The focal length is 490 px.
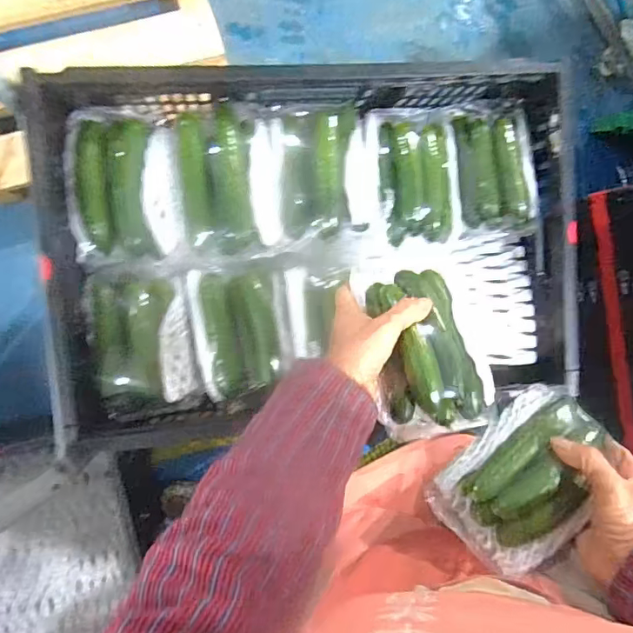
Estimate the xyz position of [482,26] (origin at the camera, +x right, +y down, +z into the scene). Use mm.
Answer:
(390, -682, 1163)

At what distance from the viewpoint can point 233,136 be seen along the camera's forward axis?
55.3 centimetres

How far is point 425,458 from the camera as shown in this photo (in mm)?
621

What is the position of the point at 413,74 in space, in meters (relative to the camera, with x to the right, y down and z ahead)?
(0.116, -0.289, 0.590)

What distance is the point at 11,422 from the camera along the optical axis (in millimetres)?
1070

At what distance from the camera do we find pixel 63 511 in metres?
1.030

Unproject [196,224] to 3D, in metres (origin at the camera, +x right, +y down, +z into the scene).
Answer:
(-0.142, -0.108, 0.583)

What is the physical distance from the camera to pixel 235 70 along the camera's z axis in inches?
21.96

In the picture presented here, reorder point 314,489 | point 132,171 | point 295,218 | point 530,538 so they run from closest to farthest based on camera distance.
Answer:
point 314,489, point 530,538, point 132,171, point 295,218

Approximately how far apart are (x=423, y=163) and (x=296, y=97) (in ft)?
0.561

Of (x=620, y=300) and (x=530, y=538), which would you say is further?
(x=620, y=300)

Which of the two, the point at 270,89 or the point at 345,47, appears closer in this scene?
the point at 270,89

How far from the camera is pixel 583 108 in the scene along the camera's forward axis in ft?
3.961

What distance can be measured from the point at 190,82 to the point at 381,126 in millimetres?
225

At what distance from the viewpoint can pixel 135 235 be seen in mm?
542

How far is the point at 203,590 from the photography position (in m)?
0.284

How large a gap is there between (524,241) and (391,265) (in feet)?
0.595

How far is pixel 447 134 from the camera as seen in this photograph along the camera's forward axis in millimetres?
614

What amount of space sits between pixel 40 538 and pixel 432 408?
3.192ft

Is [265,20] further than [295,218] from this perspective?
Yes

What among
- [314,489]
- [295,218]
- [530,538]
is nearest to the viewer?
[314,489]

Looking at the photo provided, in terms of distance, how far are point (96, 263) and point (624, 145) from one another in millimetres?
1183

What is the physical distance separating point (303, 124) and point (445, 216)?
0.669ft
